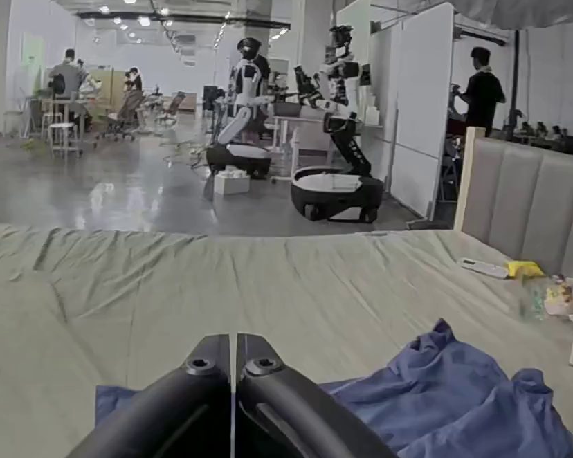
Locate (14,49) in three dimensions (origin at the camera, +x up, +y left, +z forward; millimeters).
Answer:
(3001, 4669, 5187)

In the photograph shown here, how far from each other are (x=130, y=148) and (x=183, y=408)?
607.5 centimetres

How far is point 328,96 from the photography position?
3286mm

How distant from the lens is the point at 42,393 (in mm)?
457

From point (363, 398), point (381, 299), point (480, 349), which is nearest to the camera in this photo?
point (363, 398)

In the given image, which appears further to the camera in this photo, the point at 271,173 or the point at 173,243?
the point at 271,173

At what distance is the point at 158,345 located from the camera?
2.067 feet

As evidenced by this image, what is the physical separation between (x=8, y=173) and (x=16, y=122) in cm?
295.0

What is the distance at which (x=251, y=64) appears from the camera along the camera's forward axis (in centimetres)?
397.8

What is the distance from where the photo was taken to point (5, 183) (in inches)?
123.20

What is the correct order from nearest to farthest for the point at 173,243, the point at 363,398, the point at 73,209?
the point at 363,398, the point at 173,243, the point at 73,209

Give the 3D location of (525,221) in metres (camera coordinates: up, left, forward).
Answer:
(-0.001, -0.731, 1.080)

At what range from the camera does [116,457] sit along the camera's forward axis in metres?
0.058

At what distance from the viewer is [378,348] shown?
0.701 m

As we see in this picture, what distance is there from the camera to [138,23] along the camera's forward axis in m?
6.160

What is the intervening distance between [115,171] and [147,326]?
3969 mm

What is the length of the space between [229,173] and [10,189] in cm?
208.7

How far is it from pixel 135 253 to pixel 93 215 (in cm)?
203.8

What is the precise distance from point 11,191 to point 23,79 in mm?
4028

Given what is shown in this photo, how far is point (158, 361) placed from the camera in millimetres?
590

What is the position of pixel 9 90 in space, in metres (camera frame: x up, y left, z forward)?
(2.233, 4.692, 5.264)

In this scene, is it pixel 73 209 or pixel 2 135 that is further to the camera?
pixel 2 135

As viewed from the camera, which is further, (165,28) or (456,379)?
(165,28)
